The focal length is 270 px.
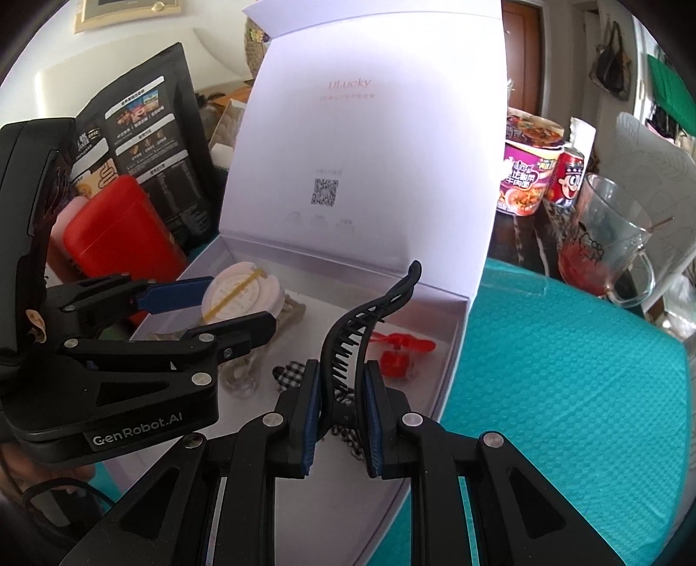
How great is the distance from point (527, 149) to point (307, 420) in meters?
0.31

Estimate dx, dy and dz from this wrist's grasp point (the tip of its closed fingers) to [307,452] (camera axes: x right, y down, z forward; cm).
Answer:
(-1.1, 0.8, -6.3)

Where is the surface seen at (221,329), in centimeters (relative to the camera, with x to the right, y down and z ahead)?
(-5.5, 1.5, 11.3)

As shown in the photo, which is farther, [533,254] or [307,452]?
[533,254]

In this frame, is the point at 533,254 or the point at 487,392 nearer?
the point at 487,392

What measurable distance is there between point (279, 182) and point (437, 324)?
0.15 m

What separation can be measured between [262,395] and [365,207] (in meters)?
0.15

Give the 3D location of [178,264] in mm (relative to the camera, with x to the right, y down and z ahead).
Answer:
(-168, -33, 237)

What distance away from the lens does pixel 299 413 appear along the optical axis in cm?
7.8

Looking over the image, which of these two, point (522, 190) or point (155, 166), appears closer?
point (155, 166)

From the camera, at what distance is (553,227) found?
26.0 cm

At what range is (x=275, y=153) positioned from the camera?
18.5 cm

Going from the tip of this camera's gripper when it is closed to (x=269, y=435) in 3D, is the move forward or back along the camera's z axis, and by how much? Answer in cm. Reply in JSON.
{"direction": "back", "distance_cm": 6.1}

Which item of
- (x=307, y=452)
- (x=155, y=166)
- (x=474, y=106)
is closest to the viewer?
(x=307, y=452)

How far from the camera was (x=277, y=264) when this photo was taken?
0.707ft

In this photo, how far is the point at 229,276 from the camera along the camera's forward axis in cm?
15.9

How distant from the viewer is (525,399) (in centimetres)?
14.5

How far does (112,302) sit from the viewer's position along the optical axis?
0.11 meters

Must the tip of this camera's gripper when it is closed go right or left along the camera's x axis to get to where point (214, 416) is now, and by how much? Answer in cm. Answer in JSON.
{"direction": "left", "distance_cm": 4.5}

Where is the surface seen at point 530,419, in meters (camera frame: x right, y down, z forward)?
(0.129, 0.084, 0.136)

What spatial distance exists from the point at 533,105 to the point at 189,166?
382.3cm

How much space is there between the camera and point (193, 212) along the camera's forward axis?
27.5 cm

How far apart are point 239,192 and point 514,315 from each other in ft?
0.83

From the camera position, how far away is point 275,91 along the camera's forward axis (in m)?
0.18

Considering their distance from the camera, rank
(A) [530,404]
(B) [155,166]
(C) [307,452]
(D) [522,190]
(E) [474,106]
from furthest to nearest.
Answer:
1. (D) [522,190]
2. (B) [155,166]
3. (A) [530,404]
4. (E) [474,106]
5. (C) [307,452]

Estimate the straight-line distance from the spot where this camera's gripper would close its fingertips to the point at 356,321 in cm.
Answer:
2.7

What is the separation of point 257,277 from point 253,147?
12.3cm
